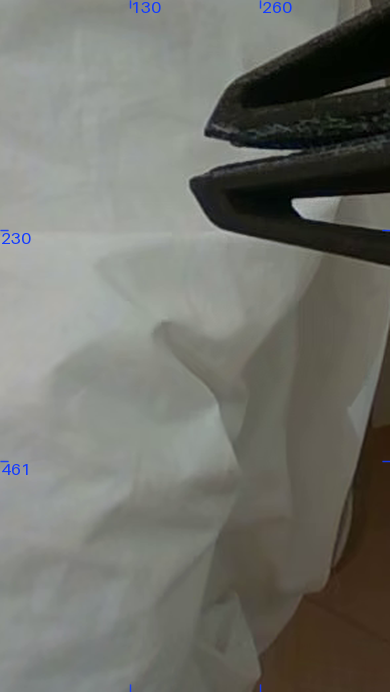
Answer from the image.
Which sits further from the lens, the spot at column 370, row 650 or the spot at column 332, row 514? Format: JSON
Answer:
{"result": "spot at column 370, row 650"}
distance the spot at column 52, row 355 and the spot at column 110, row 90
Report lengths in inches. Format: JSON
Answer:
{"result_in": 4.8}
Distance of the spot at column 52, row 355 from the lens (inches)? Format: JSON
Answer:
{"result_in": 14.3}
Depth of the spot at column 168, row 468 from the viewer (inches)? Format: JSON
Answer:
{"result_in": 14.9}
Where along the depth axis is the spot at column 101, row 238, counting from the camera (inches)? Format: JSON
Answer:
{"result_in": 14.6}
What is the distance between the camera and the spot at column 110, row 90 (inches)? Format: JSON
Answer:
{"result_in": 14.9}
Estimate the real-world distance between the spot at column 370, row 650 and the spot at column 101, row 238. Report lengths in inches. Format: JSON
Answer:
{"result_in": 29.7}
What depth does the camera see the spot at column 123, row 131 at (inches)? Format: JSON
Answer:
{"result_in": 15.1}
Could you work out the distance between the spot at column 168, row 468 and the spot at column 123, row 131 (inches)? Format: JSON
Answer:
{"result_in": 5.9}
